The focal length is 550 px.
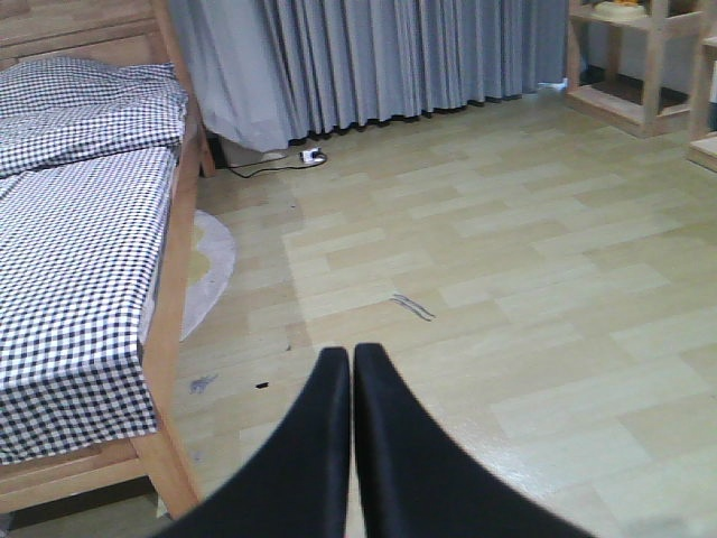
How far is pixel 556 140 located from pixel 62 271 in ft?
7.46

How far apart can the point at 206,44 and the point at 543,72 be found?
192.8 centimetres

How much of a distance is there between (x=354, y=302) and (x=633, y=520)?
0.99 metres

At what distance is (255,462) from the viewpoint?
76mm

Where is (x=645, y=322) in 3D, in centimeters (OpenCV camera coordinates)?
(79.9, 20.7, 149.5)

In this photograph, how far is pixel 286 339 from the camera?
164.6cm

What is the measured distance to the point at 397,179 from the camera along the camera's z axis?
2.56m

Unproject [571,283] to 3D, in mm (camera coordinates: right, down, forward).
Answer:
(684, 116, 1692)

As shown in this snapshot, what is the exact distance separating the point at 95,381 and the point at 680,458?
1.04 metres

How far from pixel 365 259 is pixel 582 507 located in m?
1.08

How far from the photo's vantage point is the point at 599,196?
214.1 cm

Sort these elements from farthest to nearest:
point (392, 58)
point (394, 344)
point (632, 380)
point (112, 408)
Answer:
point (392, 58) > point (394, 344) > point (632, 380) > point (112, 408)

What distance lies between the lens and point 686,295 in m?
1.57

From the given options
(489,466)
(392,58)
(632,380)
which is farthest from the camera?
(392,58)

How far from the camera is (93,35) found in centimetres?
254.7

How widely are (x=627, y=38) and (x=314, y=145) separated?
1765mm

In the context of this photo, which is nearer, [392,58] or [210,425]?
[210,425]

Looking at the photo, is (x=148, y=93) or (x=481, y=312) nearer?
(x=481, y=312)

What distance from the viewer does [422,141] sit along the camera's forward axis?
2948mm

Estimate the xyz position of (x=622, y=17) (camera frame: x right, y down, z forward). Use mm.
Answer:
(1261, -1039, 2561)

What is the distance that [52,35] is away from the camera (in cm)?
251.1

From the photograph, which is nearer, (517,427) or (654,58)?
(517,427)

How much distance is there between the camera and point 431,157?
2.74m
